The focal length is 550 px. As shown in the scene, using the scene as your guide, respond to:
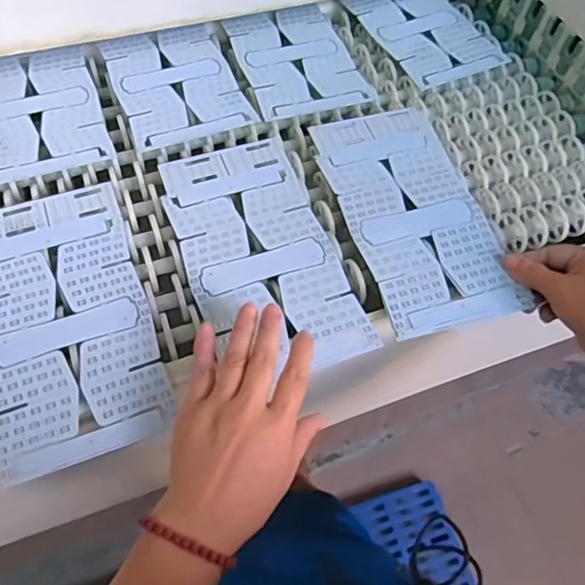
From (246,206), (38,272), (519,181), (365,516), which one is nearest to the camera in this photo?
(38,272)

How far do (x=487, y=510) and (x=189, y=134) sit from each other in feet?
3.79

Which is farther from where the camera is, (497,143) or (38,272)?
(497,143)

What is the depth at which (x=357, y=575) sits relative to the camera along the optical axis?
0.62 m

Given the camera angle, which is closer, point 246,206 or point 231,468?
point 231,468

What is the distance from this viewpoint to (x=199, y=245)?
48.4 centimetres

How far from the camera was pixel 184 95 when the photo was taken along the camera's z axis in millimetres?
585

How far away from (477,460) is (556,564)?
253 mm

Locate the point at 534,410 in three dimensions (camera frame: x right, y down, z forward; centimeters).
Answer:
(60.4, 29.3, 142.3)

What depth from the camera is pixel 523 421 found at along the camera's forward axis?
141.4 cm

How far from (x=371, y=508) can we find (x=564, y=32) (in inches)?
42.00

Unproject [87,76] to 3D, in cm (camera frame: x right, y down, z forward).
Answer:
(-22.4, -23.6, 58.8)

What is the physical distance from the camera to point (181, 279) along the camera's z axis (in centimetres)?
47.3

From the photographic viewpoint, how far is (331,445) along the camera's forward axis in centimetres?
137.7

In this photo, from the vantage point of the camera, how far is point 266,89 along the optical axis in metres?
0.60

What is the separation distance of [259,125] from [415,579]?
0.50m

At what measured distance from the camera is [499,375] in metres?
1.46

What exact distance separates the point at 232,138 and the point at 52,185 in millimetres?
185

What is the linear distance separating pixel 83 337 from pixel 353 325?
21.6 cm

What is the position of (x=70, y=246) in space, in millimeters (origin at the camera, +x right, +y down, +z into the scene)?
(-192, -40, 475)

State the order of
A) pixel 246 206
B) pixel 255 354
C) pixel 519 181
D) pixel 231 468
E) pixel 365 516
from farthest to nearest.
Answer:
1. pixel 365 516
2. pixel 519 181
3. pixel 246 206
4. pixel 255 354
5. pixel 231 468

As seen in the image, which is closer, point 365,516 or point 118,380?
point 118,380

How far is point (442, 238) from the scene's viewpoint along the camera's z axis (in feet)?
1.67
